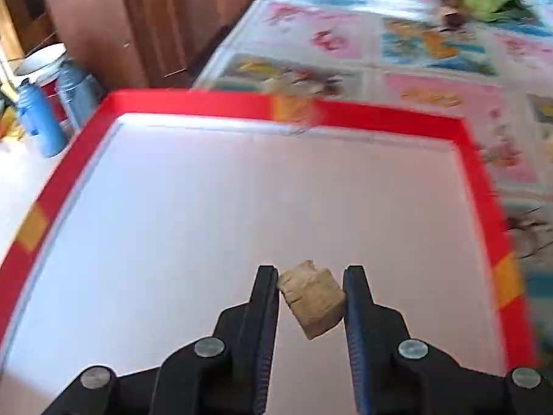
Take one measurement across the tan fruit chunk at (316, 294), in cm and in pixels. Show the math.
Real span ≈ 1.6 cm
Opposite edges: (290, 310), (338, 282)
Span in pixels = √((338 - 290)² + (310 - 282)²) = 56 px
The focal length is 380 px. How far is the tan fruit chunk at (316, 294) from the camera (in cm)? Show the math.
Distance = focal length × real span / span in pixels = 380 × 1.6 / 56 = 10.9 cm
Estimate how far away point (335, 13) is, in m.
0.410
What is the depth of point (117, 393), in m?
0.064
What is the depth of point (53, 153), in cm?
129.8
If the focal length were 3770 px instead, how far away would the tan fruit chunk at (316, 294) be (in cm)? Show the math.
Distance = focal length × real span / span in pixels = 3770 × 1.6 / 56 = 107.7 cm
